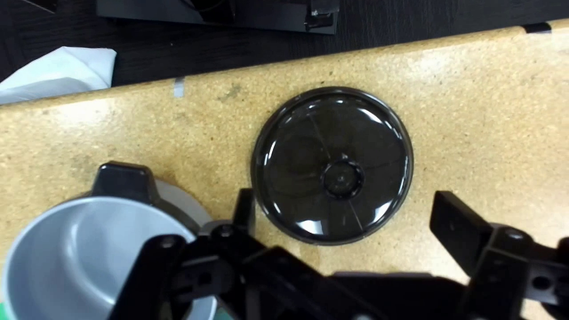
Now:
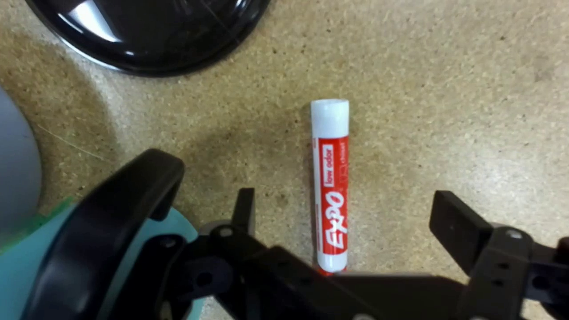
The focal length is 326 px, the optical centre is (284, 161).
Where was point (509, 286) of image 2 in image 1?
on the gripper
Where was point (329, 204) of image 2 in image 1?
out of view
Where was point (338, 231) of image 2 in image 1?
out of view
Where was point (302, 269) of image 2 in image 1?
on the gripper
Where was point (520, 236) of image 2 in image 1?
on the gripper
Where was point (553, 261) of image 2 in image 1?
on the gripper
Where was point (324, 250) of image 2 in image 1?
out of view
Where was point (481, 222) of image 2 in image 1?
on the gripper
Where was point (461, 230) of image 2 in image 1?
on the gripper
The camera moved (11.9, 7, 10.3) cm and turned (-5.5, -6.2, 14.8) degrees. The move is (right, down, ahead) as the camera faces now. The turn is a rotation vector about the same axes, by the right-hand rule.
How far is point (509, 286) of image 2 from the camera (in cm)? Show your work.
Match in image 1: it moves with the camera, so can't triangulate
Depth by eye ≈ 8.3 cm
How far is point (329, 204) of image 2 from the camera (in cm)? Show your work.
Match in image 1: out of view, so can't triangulate
Depth by eye ≈ 17.1 cm
